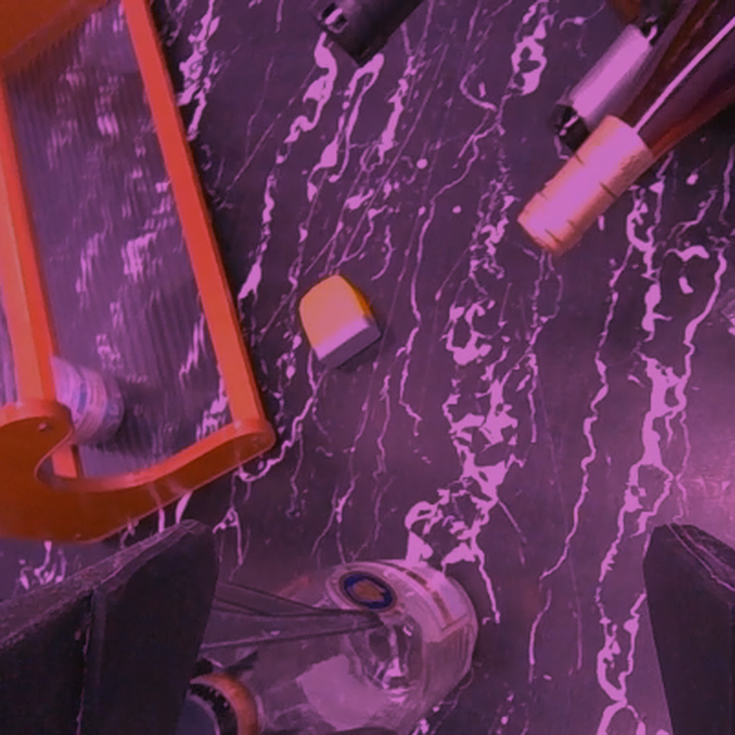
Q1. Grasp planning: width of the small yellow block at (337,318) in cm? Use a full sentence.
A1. The span of the small yellow block at (337,318) from edge to edge is 4.8 centimetres.

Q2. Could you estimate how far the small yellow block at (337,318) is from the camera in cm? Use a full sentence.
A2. Seen from the camera, the small yellow block at (337,318) lies at a depth of 53.2 centimetres.

